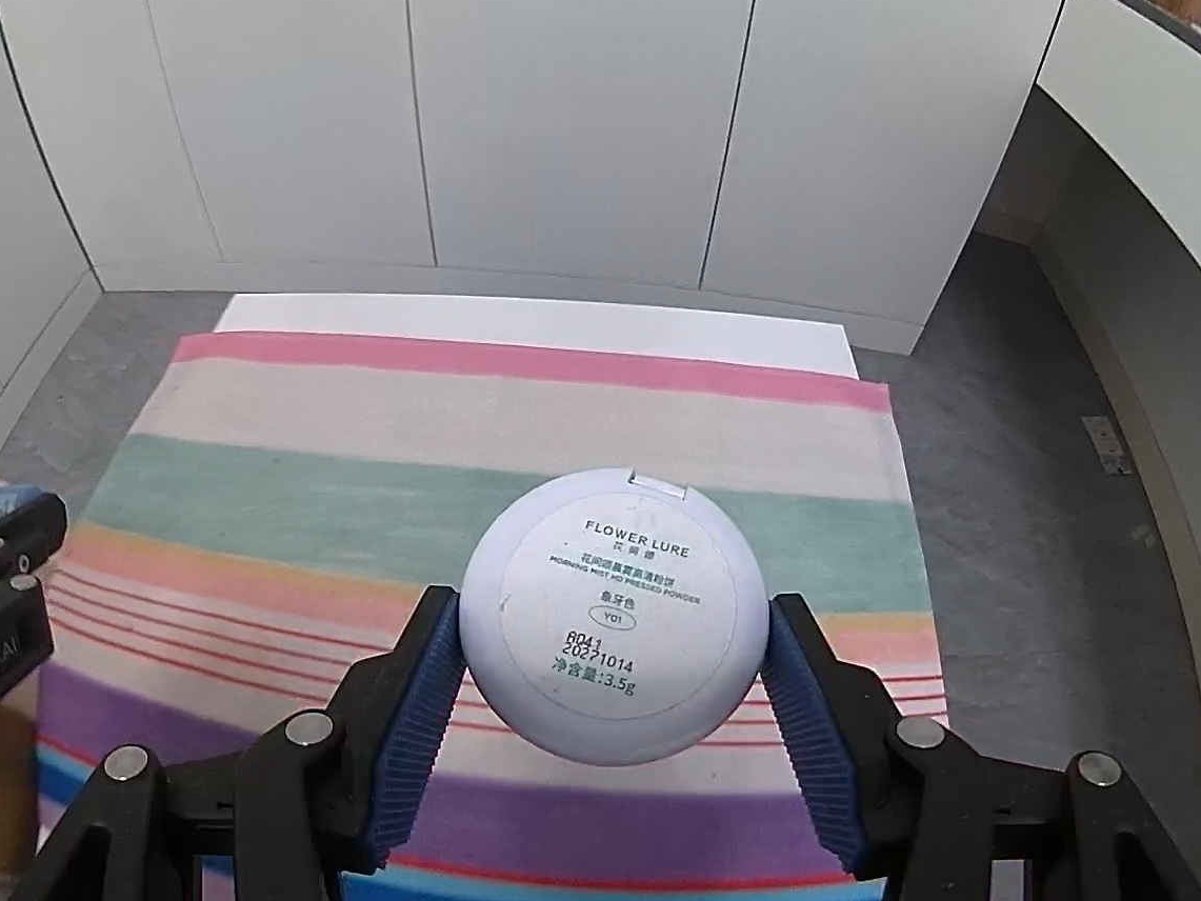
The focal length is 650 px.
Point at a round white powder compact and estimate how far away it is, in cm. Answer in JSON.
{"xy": [613, 614], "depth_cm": 10.6}
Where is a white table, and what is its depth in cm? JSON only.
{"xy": [521, 317], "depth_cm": 50.9}
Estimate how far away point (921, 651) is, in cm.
35.8
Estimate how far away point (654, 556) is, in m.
0.111
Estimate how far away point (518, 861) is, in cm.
27.8
